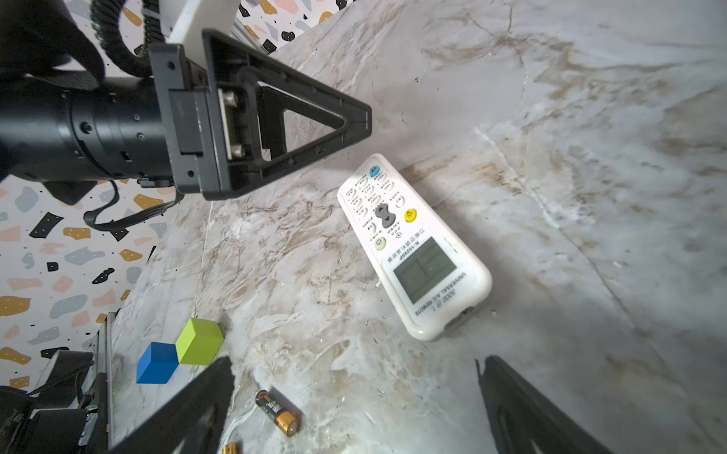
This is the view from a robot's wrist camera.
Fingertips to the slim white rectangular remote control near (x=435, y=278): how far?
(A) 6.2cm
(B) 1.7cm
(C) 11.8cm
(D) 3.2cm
A
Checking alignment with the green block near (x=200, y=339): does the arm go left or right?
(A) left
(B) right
A
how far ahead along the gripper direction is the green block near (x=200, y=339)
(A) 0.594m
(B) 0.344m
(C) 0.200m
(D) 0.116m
D
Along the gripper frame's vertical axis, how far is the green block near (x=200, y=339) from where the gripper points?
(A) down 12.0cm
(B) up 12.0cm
A
